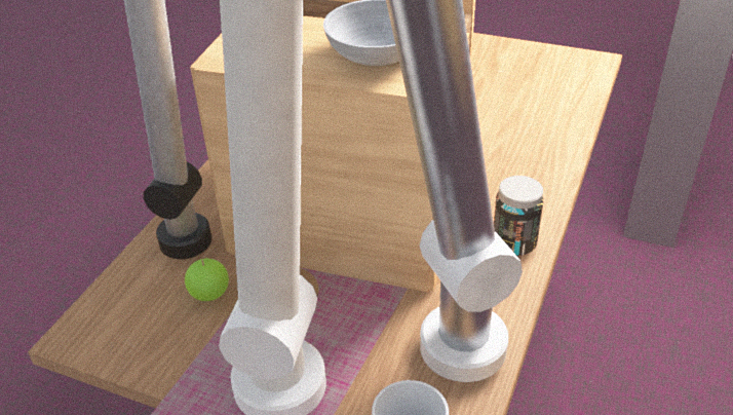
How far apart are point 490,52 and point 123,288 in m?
0.938

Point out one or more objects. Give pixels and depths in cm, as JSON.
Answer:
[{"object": "bowl", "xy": [363, 31], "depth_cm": 105.1}, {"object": "jar", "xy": [518, 213], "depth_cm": 113.4}]

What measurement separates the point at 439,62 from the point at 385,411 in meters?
0.419

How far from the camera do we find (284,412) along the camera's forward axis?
95.2cm

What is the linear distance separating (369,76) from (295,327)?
32.5cm

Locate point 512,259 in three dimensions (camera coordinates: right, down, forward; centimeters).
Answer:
(16.9, 6.0, 90.4)

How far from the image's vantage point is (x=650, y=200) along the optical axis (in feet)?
6.808

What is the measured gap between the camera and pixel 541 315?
1.963m

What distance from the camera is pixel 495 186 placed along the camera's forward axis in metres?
1.328

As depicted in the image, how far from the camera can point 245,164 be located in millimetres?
739

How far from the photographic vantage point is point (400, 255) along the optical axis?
43.63 inches

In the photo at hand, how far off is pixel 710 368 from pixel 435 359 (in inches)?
43.27

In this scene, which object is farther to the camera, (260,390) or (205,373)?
(205,373)

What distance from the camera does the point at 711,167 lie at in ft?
7.916

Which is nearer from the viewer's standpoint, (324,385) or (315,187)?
(324,385)

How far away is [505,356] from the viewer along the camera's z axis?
103.2 centimetres

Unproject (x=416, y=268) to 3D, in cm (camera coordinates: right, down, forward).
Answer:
(7.1, 8.8, 111.6)

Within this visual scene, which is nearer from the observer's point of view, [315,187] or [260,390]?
[260,390]
